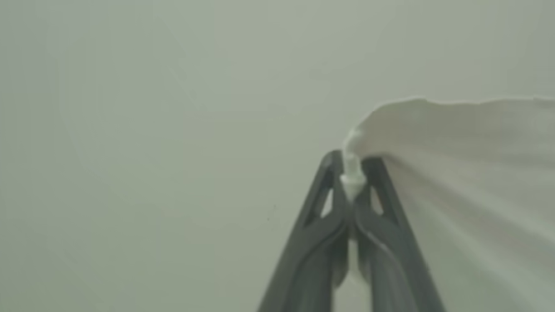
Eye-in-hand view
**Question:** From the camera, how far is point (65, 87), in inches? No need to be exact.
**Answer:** 22 inches

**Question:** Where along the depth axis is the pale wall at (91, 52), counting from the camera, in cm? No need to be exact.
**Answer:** 56 centimeters

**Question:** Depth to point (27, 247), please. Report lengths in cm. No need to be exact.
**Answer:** 54 centimeters

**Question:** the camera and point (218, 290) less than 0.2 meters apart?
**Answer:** nope

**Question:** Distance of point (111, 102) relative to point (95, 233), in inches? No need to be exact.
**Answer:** 6 inches

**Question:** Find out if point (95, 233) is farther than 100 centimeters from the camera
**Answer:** nope

